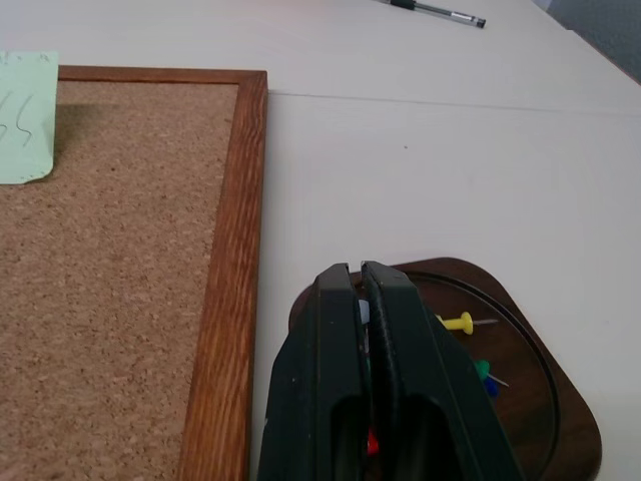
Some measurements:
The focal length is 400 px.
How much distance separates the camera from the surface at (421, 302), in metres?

0.075 m

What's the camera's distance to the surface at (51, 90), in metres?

0.198 m

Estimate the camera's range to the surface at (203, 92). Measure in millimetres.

249 mm

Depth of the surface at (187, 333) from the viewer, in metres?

0.134 m

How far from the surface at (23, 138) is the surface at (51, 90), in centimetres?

2.8 cm

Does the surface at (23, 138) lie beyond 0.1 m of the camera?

yes

